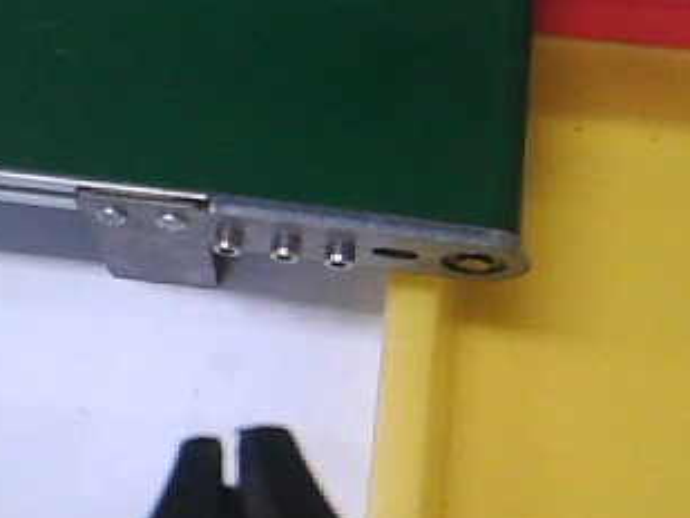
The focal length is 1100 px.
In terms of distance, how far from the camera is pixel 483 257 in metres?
0.276

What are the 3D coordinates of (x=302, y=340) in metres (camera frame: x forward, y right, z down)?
(0.332, -0.013, 0.025)

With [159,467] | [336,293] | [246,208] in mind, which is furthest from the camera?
[336,293]

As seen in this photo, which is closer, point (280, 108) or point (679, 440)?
point (280, 108)

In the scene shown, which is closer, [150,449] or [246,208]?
[246,208]

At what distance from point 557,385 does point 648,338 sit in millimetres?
31

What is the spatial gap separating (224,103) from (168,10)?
31mm

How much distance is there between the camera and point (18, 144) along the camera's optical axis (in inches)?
10.63

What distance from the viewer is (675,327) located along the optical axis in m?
0.337

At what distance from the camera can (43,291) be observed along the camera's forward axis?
33.1 cm

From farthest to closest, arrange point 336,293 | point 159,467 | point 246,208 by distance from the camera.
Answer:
point 336,293 > point 159,467 > point 246,208

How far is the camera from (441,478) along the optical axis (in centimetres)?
31.3

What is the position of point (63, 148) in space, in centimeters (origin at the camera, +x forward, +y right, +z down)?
(27.1, -7.1, -2.8)

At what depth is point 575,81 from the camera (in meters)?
0.345

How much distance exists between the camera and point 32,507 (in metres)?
0.310

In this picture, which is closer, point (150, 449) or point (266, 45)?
point (266, 45)

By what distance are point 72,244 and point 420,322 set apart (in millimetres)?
110

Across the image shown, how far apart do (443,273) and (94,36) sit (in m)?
0.109

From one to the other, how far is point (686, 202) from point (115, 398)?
0.601 feet

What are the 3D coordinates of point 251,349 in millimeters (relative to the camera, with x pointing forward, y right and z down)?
(330, -28, 27)

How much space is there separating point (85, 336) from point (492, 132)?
136mm

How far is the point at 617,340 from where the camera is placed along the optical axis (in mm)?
334

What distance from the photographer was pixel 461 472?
320 mm
